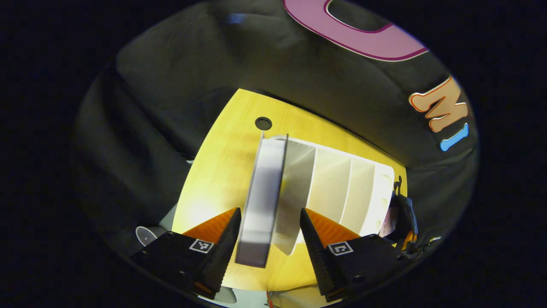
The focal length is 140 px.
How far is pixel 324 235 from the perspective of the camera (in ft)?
0.279

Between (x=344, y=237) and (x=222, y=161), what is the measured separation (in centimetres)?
33.2

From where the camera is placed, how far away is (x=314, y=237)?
86mm

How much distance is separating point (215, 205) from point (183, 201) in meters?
0.089

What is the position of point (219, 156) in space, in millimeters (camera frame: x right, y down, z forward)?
(-147, -5, 344)

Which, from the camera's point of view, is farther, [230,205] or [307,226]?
[230,205]

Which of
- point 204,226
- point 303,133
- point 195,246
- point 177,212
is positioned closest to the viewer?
point 195,246

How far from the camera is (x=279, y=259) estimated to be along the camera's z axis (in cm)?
29.4

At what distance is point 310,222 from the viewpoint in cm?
10.9

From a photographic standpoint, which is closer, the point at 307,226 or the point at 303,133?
the point at 307,226

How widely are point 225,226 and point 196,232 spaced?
0.028m

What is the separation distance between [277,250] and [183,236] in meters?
0.338

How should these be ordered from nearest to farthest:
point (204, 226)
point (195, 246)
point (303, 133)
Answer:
point (195, 246) < point (204, 226) < point (303, 133)

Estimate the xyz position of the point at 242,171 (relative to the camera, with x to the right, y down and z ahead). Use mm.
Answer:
(-84, 41, 350)

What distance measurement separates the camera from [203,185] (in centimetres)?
31.1

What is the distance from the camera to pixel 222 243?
7.5 cm

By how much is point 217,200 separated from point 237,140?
0.636ft

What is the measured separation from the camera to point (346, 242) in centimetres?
6.4

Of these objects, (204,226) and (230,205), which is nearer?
(204,226)

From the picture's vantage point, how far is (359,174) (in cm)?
27.6

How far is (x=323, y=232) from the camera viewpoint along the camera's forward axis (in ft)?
0.293

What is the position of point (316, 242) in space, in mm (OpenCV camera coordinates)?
(31, 70, 79)
